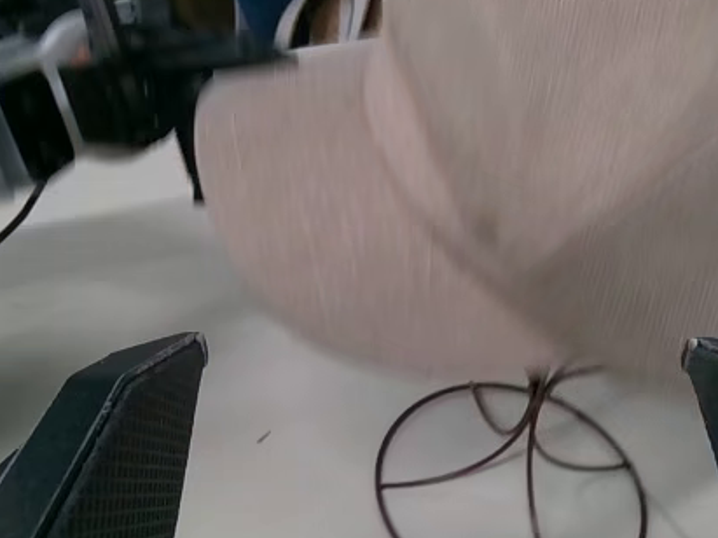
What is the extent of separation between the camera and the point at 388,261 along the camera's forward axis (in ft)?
0.793

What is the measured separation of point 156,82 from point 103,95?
2.6 centimetres

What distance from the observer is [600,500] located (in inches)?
15.20

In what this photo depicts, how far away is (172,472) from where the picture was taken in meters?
0.084

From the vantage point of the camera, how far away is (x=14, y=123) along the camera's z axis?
0.338m

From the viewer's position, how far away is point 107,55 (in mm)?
327

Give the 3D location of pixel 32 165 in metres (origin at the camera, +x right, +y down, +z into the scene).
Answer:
(-0.167, -0.053, 0.350)

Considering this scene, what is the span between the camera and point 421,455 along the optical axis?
408 mm

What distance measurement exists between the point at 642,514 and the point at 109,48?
14.60 inches

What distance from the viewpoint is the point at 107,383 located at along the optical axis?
2.95 inches

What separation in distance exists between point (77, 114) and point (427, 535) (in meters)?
0.283

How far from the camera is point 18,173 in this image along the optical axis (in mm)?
349

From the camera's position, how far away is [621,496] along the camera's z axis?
1.274 ft

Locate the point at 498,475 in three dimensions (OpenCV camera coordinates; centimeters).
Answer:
(8.2, 12.1, 39.8)

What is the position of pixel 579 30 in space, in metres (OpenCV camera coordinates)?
(0.059, -0.064, 0.189)
